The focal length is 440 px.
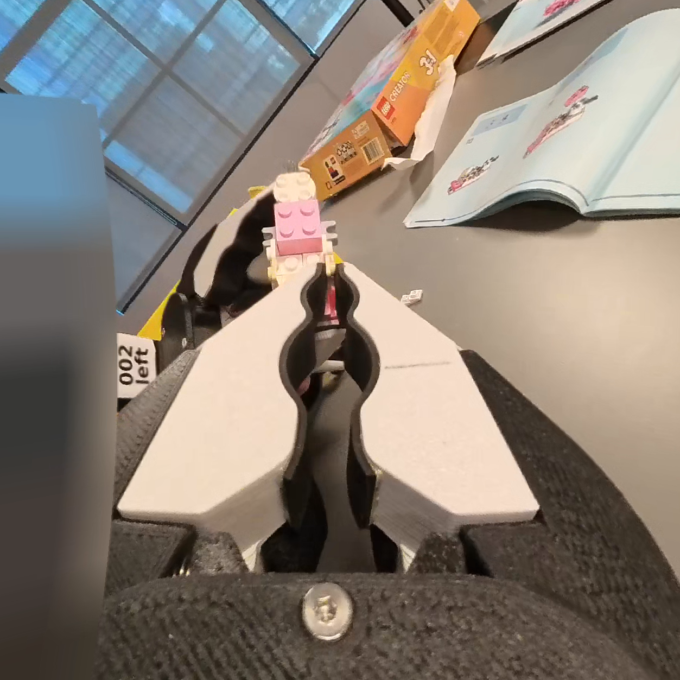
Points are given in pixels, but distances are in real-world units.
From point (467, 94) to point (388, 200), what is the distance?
0.143 m

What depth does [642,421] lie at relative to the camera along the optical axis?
0.150 meters

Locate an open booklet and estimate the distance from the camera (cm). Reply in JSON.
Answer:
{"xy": [656, 136], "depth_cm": 20.7}

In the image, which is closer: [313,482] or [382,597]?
[382,597]

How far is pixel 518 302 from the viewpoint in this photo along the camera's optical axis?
0.734 ft

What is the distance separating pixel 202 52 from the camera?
2.763 m

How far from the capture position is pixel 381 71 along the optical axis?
1.773ft

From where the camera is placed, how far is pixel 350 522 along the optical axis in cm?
23.0

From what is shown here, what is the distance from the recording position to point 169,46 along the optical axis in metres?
2.687

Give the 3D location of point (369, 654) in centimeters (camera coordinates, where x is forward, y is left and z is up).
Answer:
(4.9, -0.3, -3.3)

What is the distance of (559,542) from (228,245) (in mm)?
177

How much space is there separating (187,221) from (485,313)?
3.032m

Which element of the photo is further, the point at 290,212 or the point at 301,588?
the point at 290,212

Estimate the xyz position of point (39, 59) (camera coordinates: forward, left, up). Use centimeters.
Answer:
(246.8, 181.3, 169.6)

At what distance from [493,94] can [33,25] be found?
3.265 meters

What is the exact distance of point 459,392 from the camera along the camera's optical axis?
0.285 ft

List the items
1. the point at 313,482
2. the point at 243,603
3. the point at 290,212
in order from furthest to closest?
the point at 313,482 > the point at 290,212 > the point at 243,603

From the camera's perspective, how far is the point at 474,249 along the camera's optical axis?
0.921ft
